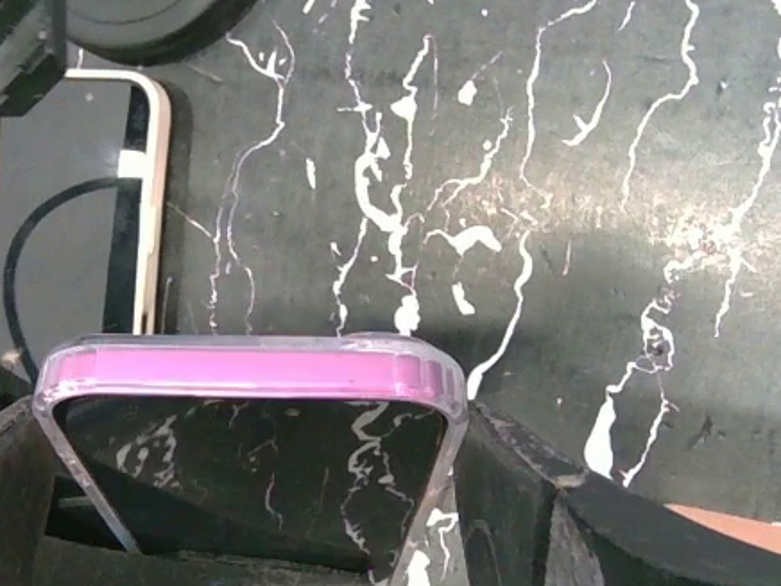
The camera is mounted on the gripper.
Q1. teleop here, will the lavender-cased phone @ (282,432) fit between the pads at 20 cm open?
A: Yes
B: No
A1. A: Yes

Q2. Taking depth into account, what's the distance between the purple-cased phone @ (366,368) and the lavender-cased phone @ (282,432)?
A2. 1.8 cm

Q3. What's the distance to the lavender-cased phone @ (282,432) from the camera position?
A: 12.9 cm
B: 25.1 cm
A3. A: 12.9 cm

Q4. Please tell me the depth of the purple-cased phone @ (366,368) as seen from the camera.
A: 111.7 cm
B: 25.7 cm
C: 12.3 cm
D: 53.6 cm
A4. C: 12.3 cm

